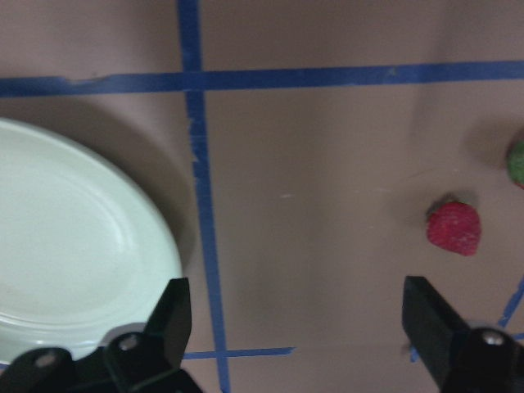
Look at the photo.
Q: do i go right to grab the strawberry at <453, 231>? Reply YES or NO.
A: YES
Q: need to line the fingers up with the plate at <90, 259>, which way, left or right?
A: left
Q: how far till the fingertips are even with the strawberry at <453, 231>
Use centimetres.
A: 6.9
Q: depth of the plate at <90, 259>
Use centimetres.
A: 24.5
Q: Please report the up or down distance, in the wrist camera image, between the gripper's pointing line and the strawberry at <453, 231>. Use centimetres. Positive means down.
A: -0.4
